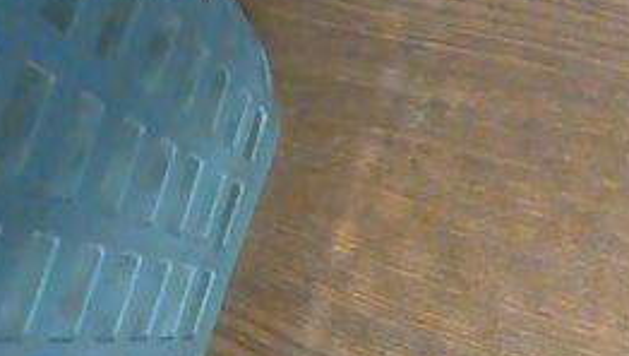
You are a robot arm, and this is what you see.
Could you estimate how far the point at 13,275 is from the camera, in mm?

about 197 millimeters

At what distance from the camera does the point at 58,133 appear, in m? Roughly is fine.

about 0.20 meters

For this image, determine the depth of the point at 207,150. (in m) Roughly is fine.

about 0.29 meters

